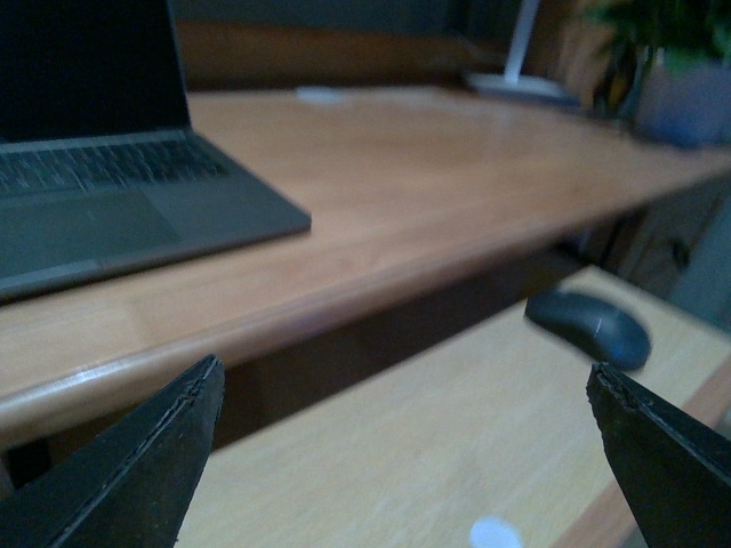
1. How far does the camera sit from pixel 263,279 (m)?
0.280 meters
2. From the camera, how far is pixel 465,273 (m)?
0.352 meters
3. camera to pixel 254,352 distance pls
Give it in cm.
25.2 centimeters
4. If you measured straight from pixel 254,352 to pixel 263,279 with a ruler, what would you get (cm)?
5.0 centimeters
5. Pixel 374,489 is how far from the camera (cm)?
23.5 centimeters
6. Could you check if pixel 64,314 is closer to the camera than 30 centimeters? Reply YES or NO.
YES
